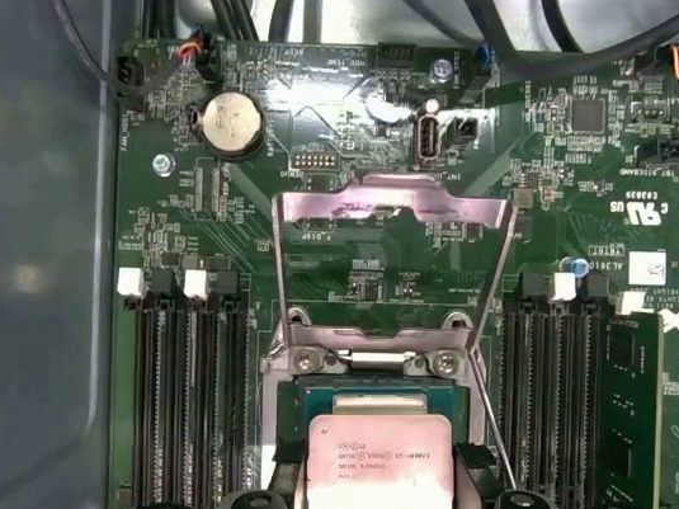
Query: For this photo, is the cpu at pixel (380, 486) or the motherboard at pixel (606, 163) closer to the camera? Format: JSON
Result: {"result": "cpu"}
